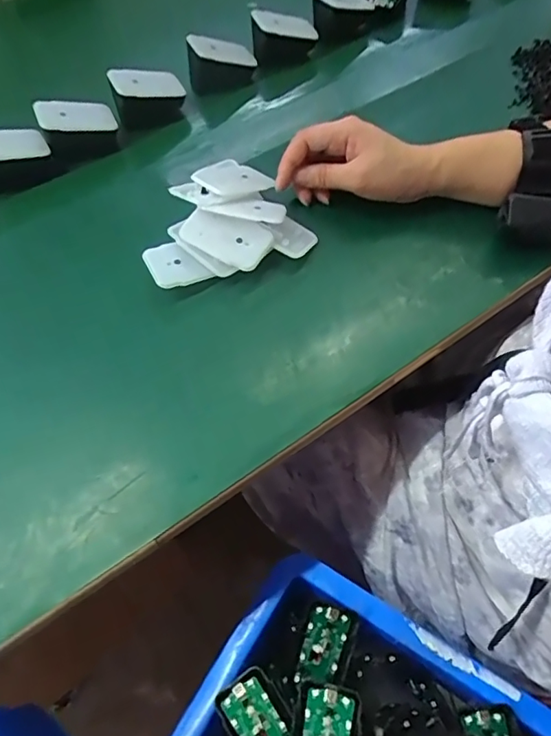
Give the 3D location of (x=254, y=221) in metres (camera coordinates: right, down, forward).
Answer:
(-0.016, -0.115, 0.397)

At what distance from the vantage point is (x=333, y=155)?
41.4 centimetres

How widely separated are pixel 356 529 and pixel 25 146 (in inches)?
18.05

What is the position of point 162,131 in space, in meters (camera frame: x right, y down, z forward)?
(-0.110, -0.231, 0.493)

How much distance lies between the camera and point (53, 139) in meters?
0.445

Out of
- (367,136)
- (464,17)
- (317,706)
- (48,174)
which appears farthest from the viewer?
(464,17)

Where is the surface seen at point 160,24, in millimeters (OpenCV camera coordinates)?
(-151, -450, 662)

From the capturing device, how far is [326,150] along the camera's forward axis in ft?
1.342

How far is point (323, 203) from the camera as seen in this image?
434mm

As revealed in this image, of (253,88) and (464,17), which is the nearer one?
(253,88)

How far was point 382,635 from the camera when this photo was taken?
0.394m

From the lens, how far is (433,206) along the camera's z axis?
429 mm

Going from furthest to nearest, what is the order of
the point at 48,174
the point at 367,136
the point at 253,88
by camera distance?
the point at 253,88 > the point at 48,174 > the point at 367,136

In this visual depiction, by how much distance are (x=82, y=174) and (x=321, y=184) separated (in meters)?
0.227

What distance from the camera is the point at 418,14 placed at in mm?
588

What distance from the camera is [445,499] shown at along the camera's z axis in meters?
0.413

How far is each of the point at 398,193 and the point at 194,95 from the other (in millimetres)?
241

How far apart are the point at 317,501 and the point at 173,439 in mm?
211

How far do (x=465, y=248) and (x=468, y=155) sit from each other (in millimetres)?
72

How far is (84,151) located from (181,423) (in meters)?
0.310

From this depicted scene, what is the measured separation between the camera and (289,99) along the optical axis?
0.518 meters

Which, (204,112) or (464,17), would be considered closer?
(204,112)
